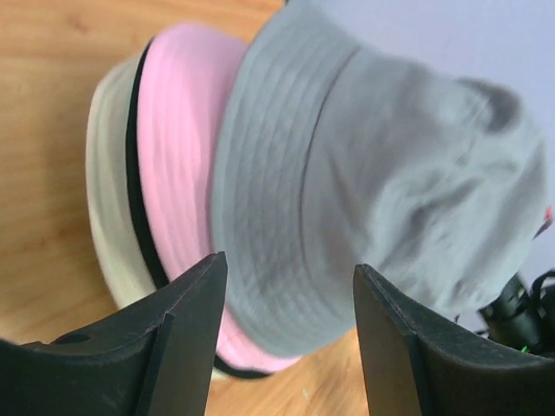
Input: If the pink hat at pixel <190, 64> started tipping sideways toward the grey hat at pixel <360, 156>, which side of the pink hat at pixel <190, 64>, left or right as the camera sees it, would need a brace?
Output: right
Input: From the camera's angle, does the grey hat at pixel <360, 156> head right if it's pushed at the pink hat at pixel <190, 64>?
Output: no
